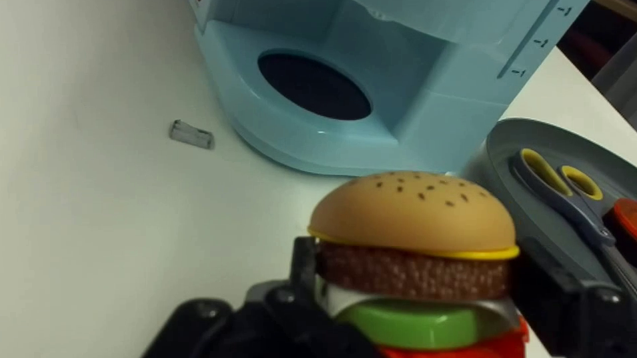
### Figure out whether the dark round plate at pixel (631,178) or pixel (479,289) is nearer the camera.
Closer: pixel (479,289)

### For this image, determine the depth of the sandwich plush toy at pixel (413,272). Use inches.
The camera is 5.1 in from the sandwich plush toy at pixel (413,272).

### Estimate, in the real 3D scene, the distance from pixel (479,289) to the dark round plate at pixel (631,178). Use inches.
Straight line: 17.4 in.

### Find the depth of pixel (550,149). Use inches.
It's roughly 19.5 in from the lens.

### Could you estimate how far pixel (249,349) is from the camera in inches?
It's roughly 4.4 in from the lens.

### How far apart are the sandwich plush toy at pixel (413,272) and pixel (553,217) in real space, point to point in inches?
12.5 in

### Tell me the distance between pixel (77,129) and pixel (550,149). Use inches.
approx 16.9 in

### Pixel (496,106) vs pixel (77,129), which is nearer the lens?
It looks like pixel (77,129) is nearer.

